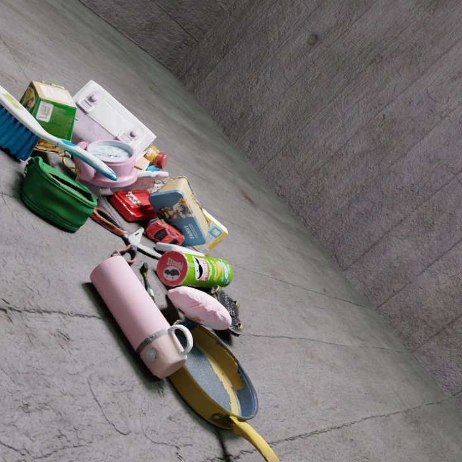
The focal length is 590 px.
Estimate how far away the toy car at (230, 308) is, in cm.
124.3
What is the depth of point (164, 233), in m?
1.29
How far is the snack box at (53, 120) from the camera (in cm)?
115.7
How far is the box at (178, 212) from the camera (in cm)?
134.0
